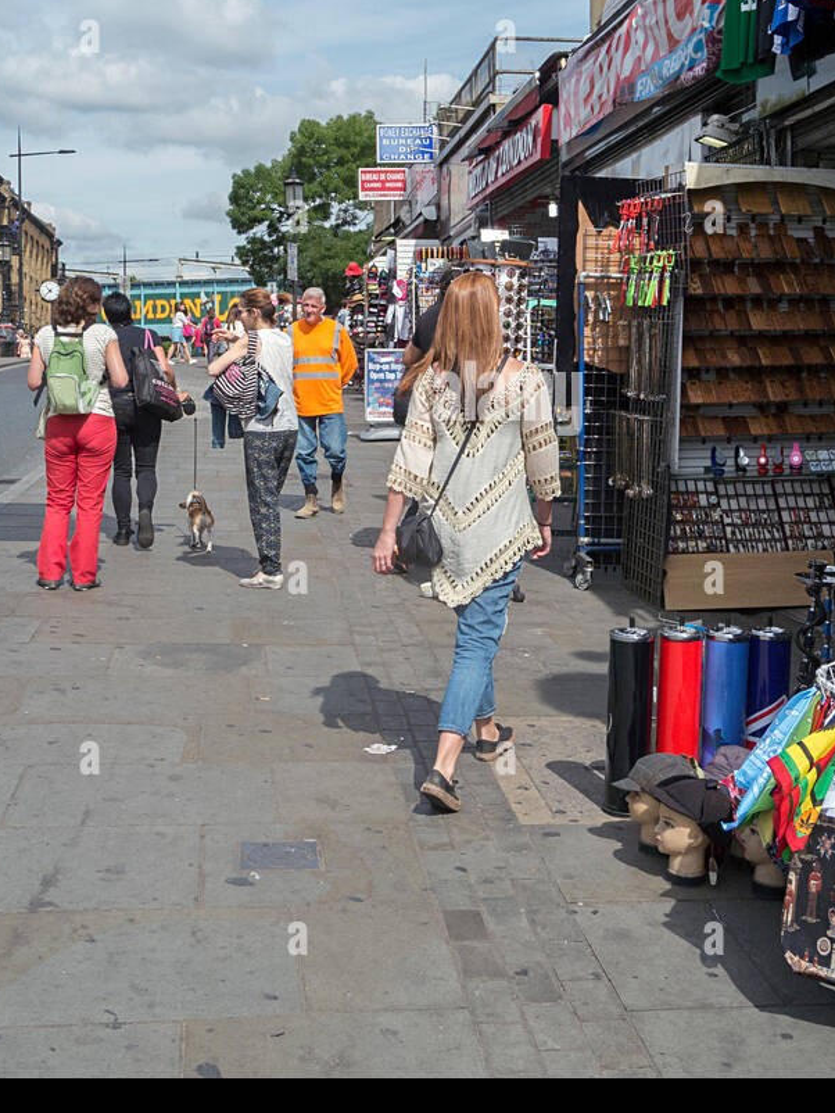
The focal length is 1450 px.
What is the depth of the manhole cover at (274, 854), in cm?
478.9
